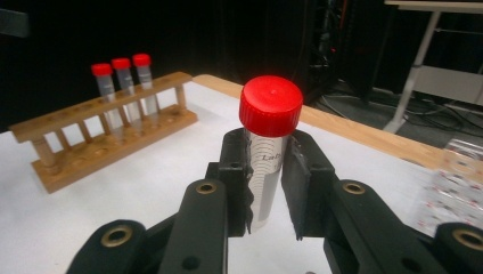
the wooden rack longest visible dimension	0.217 m
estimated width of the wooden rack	0.089 m
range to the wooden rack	0.328 m
